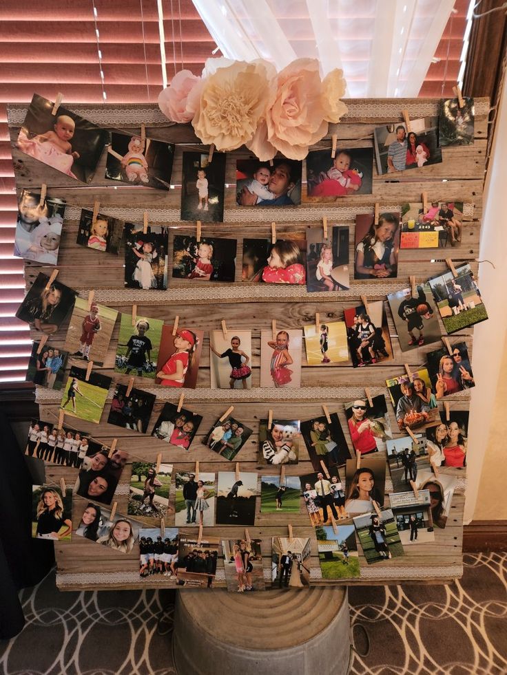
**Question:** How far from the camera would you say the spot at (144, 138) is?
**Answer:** 5.3 ft

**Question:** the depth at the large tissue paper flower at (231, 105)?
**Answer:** 4.9 ft

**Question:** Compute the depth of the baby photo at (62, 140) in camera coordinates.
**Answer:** 5.2 ft

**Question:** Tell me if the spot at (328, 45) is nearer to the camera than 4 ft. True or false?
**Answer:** false

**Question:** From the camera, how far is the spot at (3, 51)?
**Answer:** 6.0 ft

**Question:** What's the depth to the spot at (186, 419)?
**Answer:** 5.6 ft

